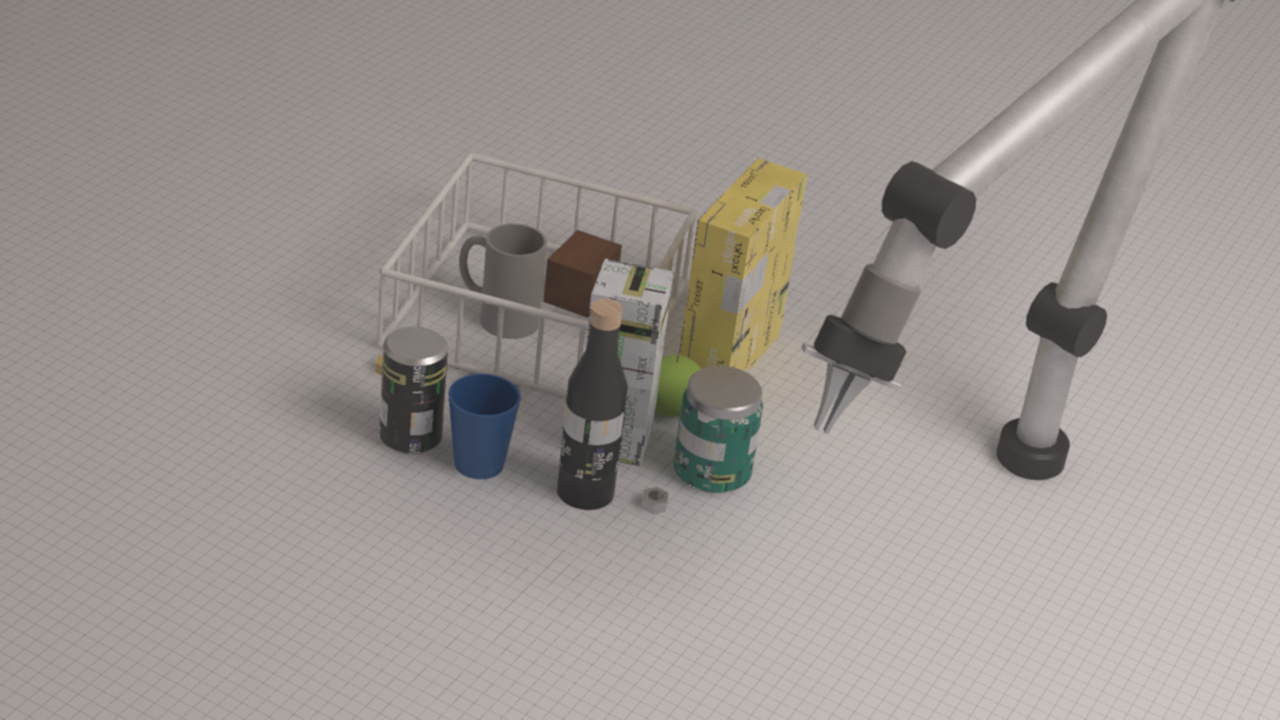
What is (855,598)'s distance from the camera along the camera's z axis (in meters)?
2.25

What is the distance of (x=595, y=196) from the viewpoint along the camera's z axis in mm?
2815

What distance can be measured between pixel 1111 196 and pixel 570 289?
2.085ft

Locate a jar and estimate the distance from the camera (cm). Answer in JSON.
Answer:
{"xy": [718, 429], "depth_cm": 230.7}

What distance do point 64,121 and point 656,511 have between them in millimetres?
998

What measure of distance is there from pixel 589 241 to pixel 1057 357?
0.57 m

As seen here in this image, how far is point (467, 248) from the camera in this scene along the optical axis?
2546 millimetres

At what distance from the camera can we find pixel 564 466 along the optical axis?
90.62 inches

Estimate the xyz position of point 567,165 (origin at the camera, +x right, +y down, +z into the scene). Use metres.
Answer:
(-0.091, -0.245, 2.868)

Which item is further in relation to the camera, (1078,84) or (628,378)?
(628,378)

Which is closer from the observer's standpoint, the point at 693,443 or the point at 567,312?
the point at 693,443

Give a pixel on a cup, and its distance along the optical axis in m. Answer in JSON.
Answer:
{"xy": [482, 423], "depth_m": 2.285}

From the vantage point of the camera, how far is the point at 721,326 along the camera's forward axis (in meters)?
2.44

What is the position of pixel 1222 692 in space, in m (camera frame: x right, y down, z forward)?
(0.562, 0.321, 2.194)

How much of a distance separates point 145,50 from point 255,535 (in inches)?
39.19

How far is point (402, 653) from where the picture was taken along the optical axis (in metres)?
2.12

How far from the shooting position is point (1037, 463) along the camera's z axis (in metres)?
2.42

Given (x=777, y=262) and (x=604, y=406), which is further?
(x=777, y=262)

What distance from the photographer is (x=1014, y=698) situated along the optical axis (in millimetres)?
2157
